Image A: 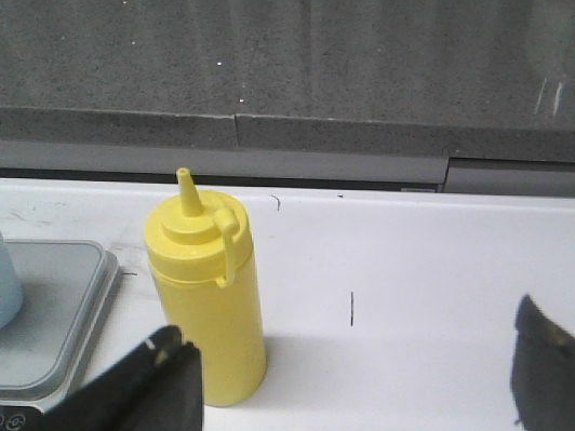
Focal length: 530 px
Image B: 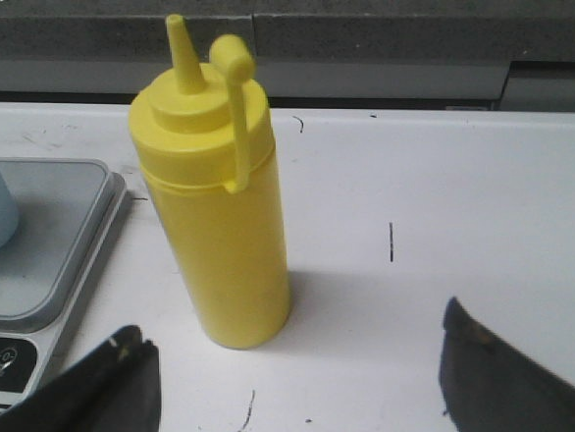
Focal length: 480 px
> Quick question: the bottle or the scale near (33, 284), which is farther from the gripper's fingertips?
scale
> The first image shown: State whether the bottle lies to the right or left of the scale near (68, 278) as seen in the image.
right
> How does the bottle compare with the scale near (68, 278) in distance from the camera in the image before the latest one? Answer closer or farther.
closer
